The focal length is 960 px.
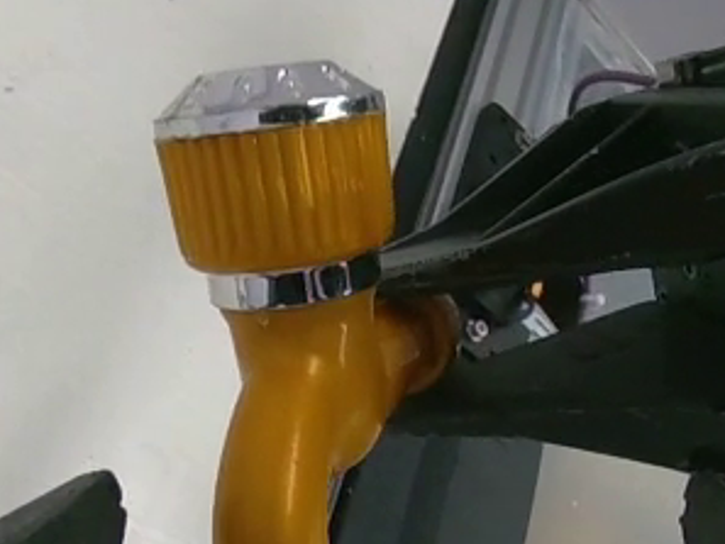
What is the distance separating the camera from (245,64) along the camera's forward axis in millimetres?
552

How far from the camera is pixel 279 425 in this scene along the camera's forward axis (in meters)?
0.152

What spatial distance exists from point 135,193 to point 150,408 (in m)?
0.105

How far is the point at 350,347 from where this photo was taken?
164 mm

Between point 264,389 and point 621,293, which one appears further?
point 621,293

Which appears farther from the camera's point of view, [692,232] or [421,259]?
[421,259]

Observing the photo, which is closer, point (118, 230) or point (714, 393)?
point (714, 393)

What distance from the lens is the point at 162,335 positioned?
17.80 inches

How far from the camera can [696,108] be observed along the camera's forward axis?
19.5cm

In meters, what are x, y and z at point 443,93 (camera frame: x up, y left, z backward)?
(0.120, -0.056, -0.674)

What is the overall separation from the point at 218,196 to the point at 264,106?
0.016 m

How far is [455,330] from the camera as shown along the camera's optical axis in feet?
0.731

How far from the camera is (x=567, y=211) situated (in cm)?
18.5

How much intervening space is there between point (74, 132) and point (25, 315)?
0.319 feet

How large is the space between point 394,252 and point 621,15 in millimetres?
707

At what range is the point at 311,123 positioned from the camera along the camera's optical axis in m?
0.151

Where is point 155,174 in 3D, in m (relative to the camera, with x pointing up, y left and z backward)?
(0.046, 0.101, -0.482)

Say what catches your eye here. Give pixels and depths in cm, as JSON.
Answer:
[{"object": "orange faucet", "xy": [289, 396], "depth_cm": 15.5}]
